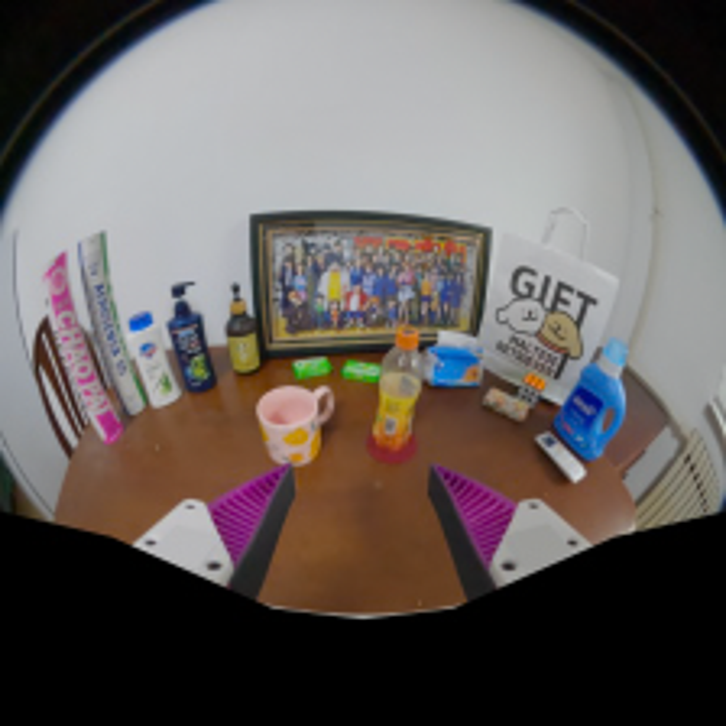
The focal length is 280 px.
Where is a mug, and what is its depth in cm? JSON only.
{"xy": [290, 439], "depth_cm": 38.7}
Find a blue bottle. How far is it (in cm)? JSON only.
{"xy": [597, 390], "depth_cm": 40.4}
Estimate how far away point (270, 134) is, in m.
0.48
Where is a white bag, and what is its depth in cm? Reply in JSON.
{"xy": [549, 312], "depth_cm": 53.7}
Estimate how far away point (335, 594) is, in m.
0.25
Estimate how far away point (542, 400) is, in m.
0.60
